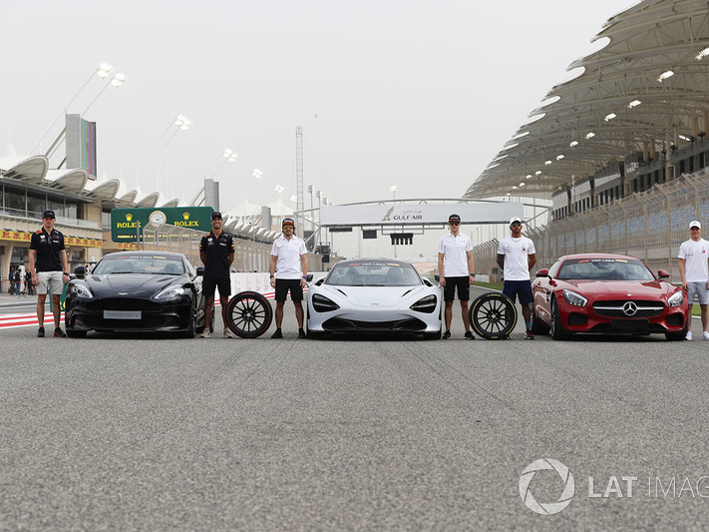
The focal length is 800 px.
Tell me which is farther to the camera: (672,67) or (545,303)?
(672,67)

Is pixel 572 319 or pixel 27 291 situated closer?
pixel 572 319

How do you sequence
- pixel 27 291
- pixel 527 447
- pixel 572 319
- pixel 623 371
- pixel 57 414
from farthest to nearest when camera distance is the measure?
pixel 27 291
pixel 572 319
pixel 623 371
pixel 57 414
pixel 527 447

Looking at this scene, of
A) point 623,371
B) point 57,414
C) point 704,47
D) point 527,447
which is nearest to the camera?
point 527,447

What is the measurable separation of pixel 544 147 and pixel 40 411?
46645 mm

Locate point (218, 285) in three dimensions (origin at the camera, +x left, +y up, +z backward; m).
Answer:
(1.87, -0.27, -11.00)

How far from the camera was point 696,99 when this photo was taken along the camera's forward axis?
35.1 meters

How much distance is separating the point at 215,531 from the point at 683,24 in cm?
2964

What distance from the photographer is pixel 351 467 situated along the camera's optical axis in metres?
3.60

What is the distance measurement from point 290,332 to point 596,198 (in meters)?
59.5

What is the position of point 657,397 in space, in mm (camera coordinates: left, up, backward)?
(-2084, -905, -5465)

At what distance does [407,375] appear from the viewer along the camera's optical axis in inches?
263

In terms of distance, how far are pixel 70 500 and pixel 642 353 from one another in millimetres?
6703

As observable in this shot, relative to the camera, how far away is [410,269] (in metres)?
11.3

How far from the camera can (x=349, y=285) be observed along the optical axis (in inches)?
424

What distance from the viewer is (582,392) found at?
5.71m

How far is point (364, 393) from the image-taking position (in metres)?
5.69

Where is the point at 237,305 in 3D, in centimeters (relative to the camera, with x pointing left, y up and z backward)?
(158, -54, -1082)

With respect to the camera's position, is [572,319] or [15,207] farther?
[15,207]

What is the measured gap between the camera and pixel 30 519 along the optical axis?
2.87 metres

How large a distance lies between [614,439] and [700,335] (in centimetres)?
732

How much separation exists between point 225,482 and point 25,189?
51087mm

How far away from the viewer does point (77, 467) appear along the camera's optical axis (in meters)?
3.60
